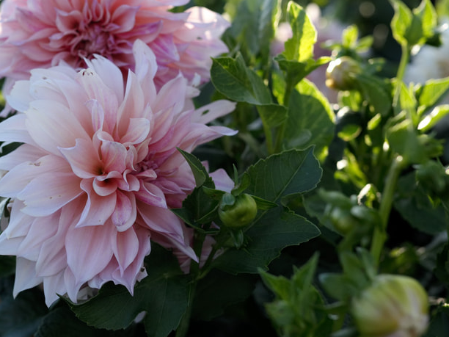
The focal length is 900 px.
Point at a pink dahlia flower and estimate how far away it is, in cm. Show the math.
Pixel: (97, 172)
Edges: (44, 295), (152, 52)
Apparent span = sqrt((152 - 44)^2 + (295 - 52)^2) = 266 px
Actual span: about 15.1 cm
Depth = focal length * actual span / apparent span = 900 * 15.1 / 266 = 51.1 cm
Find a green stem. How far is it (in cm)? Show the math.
Pixel: (386, 206)
Edges: (374, 260), (397, 155)
Apparent span = sqrt((397 - 374)^2 + (260 - 155)^2) = 107 px
Actual span: about 5.7 cm
Depth = focal length * actual span / apparent span = 900 * 5.7 / 107 = 47.9 cm
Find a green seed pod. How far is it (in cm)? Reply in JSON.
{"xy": [391, 313], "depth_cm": 41.6}
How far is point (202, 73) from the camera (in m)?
0.589
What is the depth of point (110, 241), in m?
0.505
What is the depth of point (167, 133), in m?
0.521
